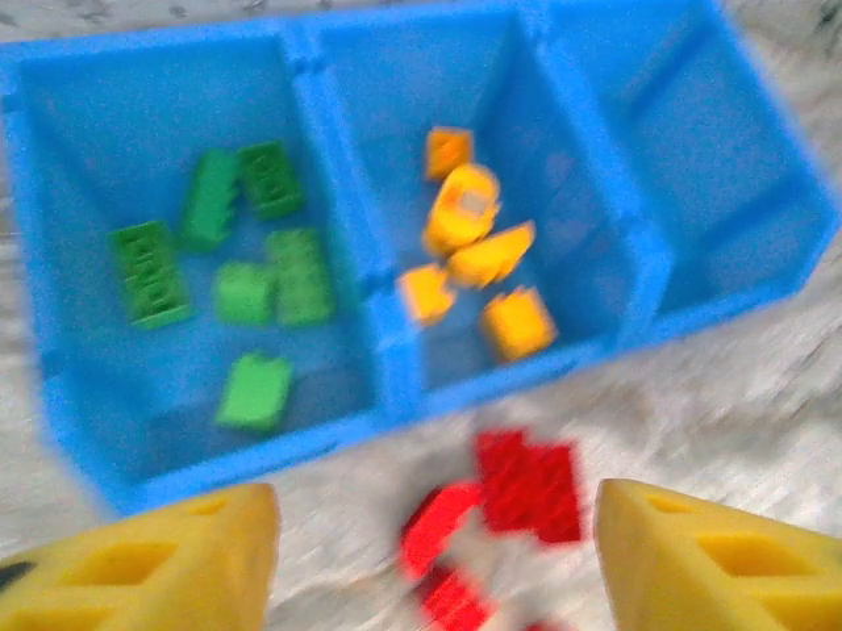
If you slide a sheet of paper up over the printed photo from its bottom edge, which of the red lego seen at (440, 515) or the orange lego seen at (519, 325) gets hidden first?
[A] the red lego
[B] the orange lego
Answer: [A] the red lego
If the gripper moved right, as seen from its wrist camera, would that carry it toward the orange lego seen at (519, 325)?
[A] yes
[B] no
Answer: [A] yes
